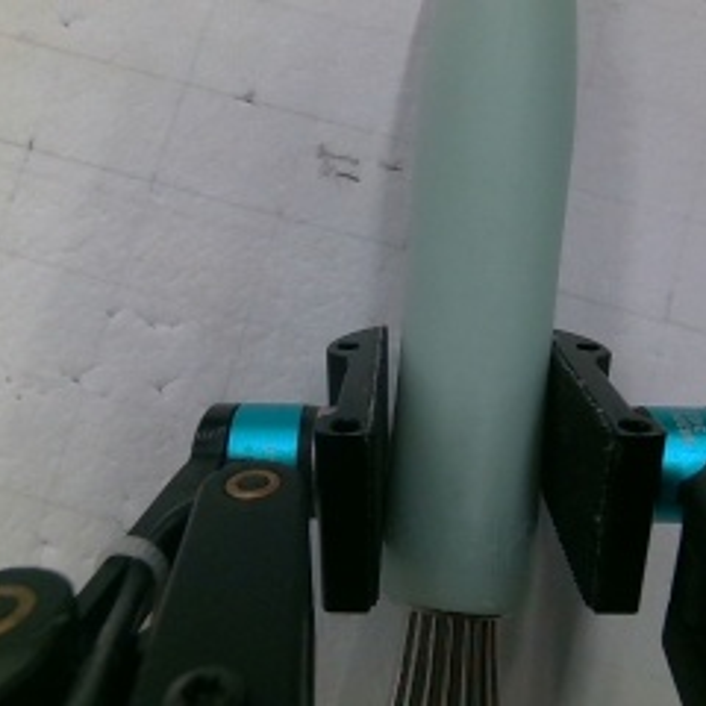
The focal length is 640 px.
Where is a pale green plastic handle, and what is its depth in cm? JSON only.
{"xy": [501, 60], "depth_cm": 8.3}
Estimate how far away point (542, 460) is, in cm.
8.4
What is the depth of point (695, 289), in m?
0.112
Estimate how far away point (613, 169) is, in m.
0.115
